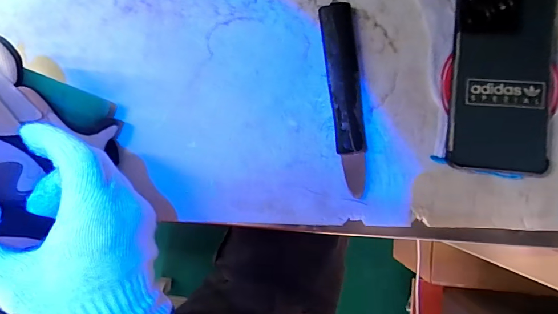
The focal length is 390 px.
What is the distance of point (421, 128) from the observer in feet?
1.12

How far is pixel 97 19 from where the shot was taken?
13.80 inches

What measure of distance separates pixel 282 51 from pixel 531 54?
0.677 feet

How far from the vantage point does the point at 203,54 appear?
1.143ft

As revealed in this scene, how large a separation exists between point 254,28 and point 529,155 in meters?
0.26

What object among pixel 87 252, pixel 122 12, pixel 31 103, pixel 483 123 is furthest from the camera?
pixel 122 12

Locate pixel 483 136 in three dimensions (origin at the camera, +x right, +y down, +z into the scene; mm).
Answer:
(167, -17, 314)

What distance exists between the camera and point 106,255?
247 mm

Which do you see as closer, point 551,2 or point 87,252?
point 87,252

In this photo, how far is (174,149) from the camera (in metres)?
0.35

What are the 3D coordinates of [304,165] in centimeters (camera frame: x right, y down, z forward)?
(2.3, 0.7, 34.2)

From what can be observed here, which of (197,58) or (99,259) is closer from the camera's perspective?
(99,259)

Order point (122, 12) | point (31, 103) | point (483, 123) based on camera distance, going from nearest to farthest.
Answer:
1. point (31, 103)
2. point (483, 123)
3. point (122, 12)

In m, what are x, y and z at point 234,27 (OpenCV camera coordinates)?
(-0.040, -0.117, 0.349)

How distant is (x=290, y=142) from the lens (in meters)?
0.34

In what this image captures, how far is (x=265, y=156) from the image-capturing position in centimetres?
34.2

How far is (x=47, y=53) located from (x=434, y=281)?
77.9 cm

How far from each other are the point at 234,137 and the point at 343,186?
105mm

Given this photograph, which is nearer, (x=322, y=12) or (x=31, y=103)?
(x=31, y=103)

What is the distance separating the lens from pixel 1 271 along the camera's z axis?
0.790 ft

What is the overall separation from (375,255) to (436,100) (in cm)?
81.0

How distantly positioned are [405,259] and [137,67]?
831 mm

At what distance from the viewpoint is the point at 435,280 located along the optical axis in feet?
2.62
